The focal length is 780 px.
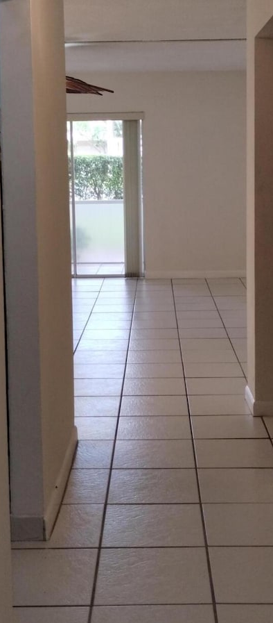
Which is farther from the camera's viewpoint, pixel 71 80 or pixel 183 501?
pixel 71 80

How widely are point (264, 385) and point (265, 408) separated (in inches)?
5.2

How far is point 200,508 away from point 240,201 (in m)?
6.42

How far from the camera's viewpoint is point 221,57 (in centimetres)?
766

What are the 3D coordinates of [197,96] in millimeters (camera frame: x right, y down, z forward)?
(711, -2522, 8980)

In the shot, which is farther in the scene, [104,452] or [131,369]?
[131,369]

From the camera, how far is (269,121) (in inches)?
165

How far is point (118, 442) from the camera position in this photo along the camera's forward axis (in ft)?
13.2

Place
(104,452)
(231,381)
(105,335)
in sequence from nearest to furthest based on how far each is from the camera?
1. (104,452)
2. (231,381)
3. (105,335)

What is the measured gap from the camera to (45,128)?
123 inches

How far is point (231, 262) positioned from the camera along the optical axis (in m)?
9.40

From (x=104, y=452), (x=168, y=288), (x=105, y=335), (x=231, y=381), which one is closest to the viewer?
(x=104, y=452)

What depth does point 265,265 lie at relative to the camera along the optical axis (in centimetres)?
435

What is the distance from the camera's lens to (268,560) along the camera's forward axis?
282 cm

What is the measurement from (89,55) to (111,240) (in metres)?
2.93

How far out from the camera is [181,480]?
355 cm

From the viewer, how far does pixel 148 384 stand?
5006 mm

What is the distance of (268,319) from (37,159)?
192cm

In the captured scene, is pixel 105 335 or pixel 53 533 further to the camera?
pixel 105 335

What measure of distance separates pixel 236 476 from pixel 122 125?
21.0 feet

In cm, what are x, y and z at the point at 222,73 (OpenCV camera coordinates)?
(99, -275, 887)

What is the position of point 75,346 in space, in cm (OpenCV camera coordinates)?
(-49, 27, 619)

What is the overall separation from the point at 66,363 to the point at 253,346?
1.24 metres
